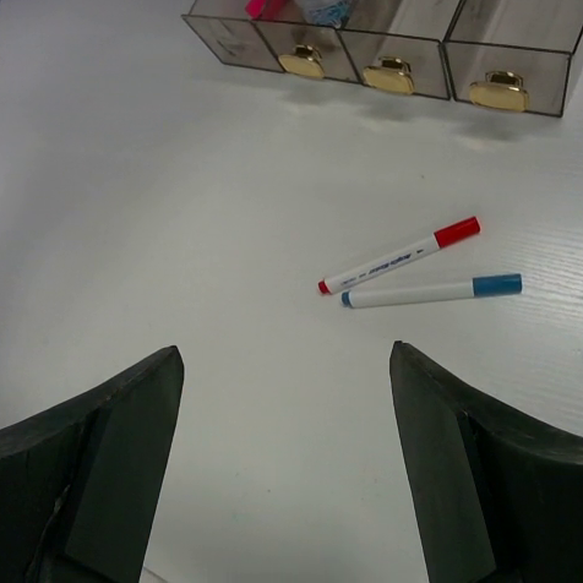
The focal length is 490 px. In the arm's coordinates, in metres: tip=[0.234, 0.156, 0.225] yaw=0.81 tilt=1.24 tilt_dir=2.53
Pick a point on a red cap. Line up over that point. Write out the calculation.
Red cap: at (451, 234)
Going straight down, the gripper lands at: (417, 410)
Error right in the image ≈ 0.035 m
Error up in the image ≈ 0.117 m
Image right, in the arm's axes = (cos(yaw), sin(yaw)) = (cos(0.81), sin(0.81)) = (0.689, 0.724)
Image up, in the arm's axes = (-sin(yaw), cos(yaw)) = (-0.724, 0.689)
Move = error right * image right + error up * image up = 0.035 * (0.689, 0.724) + 0.117 * (-0.724, 0.689) = (-0.061, 0.106) m
Goal = tip + move = (0.234, 0.156) + (-0.061, 0.106) = (0.173, 0.262) m
Distance to move = sqrt((-0.061)^2 + 0.106^2) = 0.122 m
Lined up to begin with (within 0.02 m)? 0.122 >= 0.02, so no
